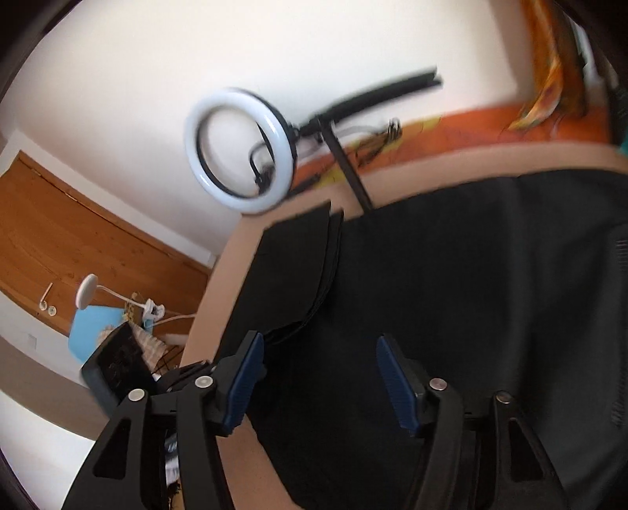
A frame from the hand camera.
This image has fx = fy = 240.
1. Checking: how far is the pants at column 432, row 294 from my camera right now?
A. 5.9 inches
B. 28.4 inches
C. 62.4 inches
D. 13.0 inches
A. 5.9 inches
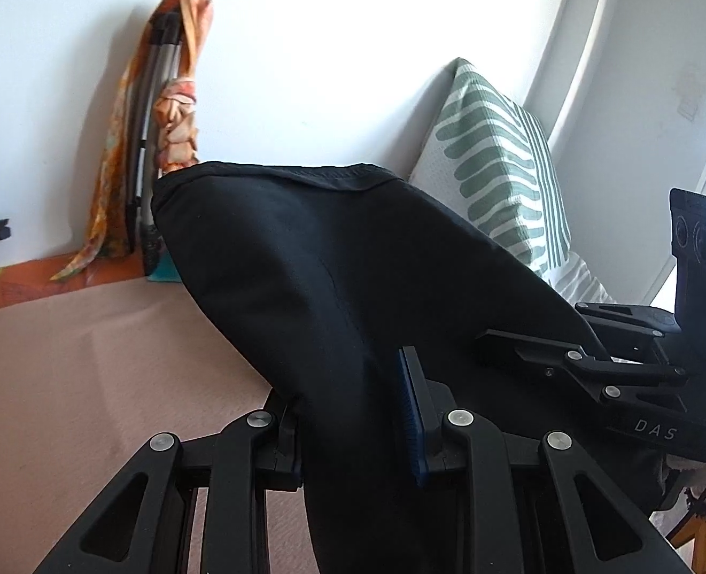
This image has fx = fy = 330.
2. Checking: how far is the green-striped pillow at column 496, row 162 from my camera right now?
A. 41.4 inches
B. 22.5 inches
B. 22.5 inches
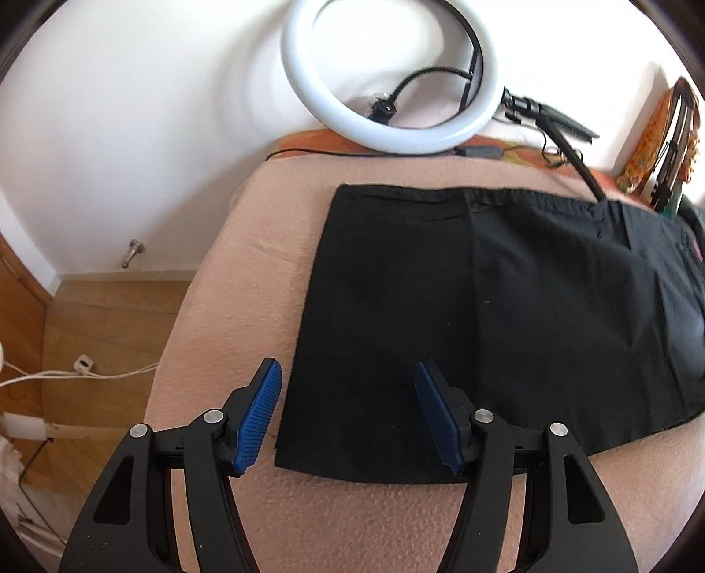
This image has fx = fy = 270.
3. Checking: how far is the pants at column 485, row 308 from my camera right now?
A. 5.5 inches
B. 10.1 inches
A. 5.5 inches
